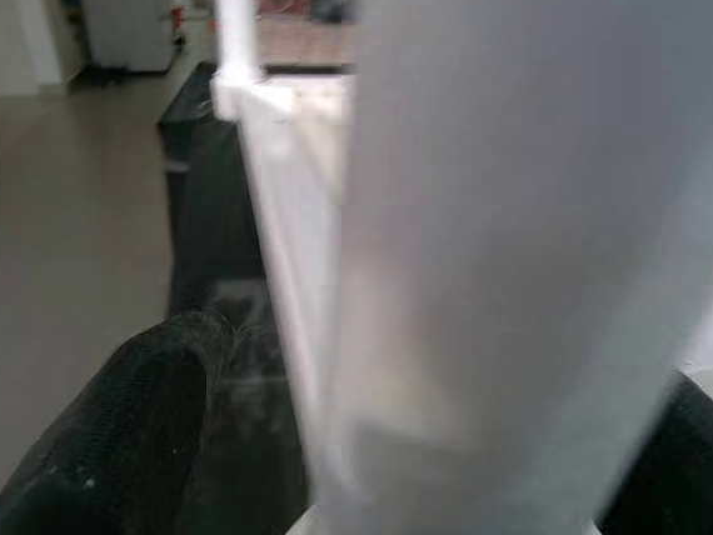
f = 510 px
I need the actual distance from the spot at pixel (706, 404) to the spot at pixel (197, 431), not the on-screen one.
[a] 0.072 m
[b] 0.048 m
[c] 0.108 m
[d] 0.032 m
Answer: [a] 0.072 m
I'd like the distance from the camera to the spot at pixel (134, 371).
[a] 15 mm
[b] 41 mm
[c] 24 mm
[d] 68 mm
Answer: [d] 68 mm
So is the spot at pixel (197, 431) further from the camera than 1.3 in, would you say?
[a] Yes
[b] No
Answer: [a] Yes
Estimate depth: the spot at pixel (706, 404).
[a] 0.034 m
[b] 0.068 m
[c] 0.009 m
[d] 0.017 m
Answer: [b] 0.068 m
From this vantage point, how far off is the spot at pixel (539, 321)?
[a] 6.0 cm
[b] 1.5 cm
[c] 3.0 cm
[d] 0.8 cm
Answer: [a] 6.0 cm
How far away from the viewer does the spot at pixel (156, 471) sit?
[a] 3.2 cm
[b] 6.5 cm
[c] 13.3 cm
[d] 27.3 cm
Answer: [b] 6.5 cm
